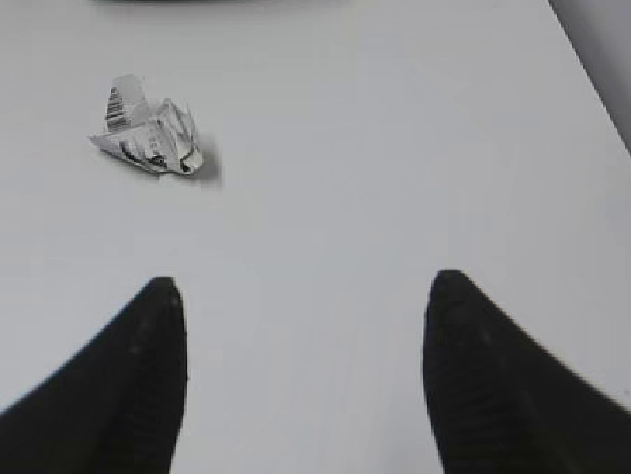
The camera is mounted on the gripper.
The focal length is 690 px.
Along the gripper's pointing direction, the waste paper at (149, 135) lies ahead of the fingertips by 30.3 centimetres.
From the hand's current position, the waste paper at (149, 135) is to the left.
